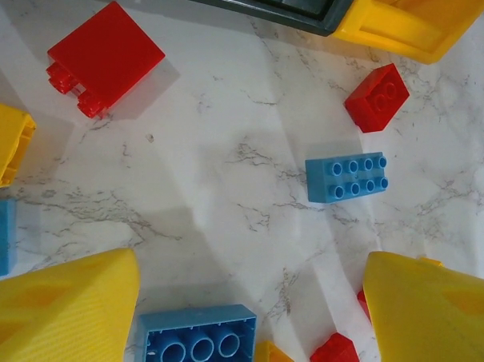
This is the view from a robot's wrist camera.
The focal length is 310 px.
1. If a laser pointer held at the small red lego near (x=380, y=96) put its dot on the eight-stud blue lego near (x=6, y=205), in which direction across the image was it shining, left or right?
left
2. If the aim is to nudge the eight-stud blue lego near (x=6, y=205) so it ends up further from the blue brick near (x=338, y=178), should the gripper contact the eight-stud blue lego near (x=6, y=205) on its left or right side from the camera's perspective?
right
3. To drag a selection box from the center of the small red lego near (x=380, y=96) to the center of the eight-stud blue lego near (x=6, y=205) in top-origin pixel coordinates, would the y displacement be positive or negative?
positive
